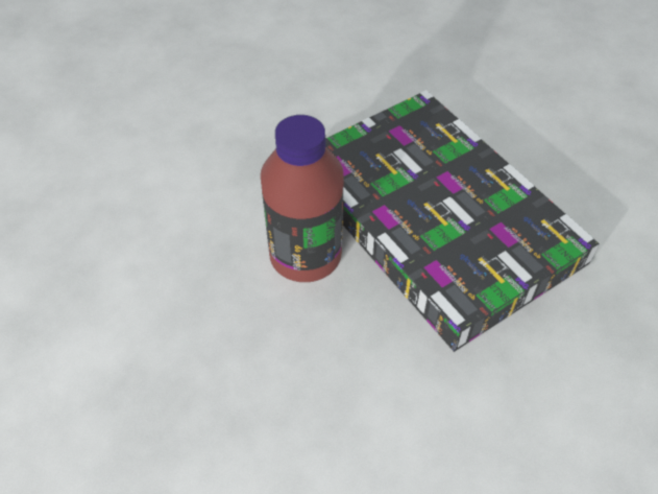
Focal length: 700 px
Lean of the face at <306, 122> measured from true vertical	90°
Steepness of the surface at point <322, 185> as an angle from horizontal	61°
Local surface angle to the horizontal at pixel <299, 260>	90°
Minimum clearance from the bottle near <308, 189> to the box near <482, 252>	1.0 cm
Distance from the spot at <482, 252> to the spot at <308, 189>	13.4 cm
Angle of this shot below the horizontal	53°
